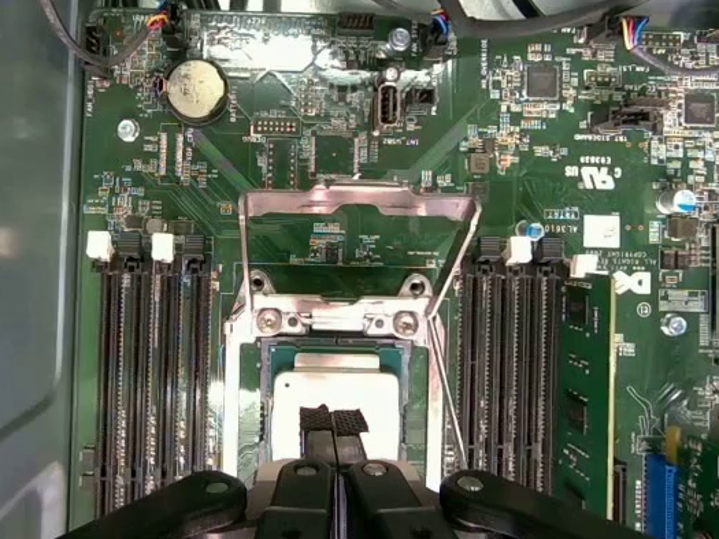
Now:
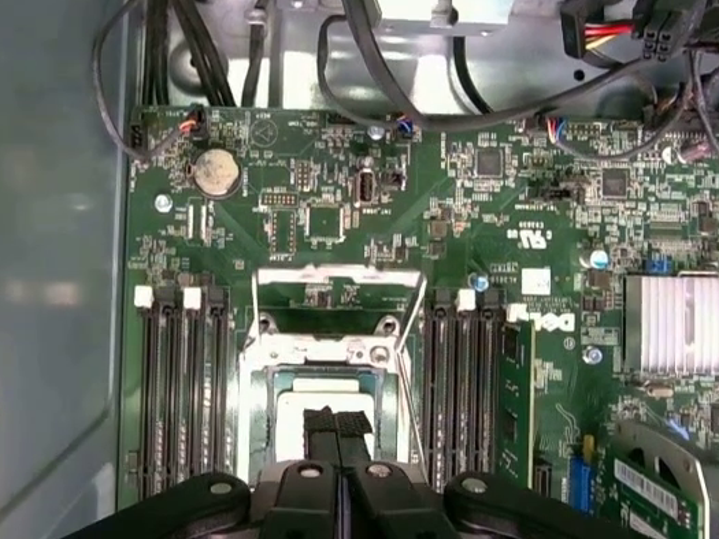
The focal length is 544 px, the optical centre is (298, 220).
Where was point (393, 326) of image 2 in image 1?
[422, 287]
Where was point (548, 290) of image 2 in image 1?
[617, 242]
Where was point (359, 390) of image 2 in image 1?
[380, 368]
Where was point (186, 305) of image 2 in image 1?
[156, 257]
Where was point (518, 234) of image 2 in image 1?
[579, 172]
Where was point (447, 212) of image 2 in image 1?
[489, 143]
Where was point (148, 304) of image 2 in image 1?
[106, 255]
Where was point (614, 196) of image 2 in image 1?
[699, 124]
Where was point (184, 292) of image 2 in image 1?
[152, 239]
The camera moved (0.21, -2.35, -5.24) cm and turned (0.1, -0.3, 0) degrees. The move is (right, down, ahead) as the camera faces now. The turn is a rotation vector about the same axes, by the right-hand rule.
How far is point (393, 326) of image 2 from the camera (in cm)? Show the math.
Same point in image 1: (422, 287)
Lens distortion: small
With the camera's turn undone = (422, 287) rotated by (-0.1, 0.3, 0) degrees = (425, 288)
Shift in y = 288 - 326 = -38 px
Pixels from centre = 288 - 220 = 68 px
Depth = (focal length * move down - pixels from centre * move ahead) / shift = (544 * (-2.35) - 68 * (-5.24)) / (-38) = (-1278.4 - (-356.32)) / (-38) = -922.08 / (-38) = 24.3 cm
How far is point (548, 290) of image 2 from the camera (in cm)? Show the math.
Same point in image 1: (617, 242)
Lens distortion: small
With the camera's turn undone = (617, 242) rotated by (-0.1, 0.3, 0) degrees = (621, 243)
Shift in x = 621 - 548 = 73 px
Pixels from centre = 621 - 298 = 323 px
Depth = (focal length * move right - pixels from centre * move ahead) / shift = (544 * 0.21 - 323 * (-5.24)) / 73 = (114.24 - (-1692.52)) / 73 = 1806.76 / 73 = 24.8 cm
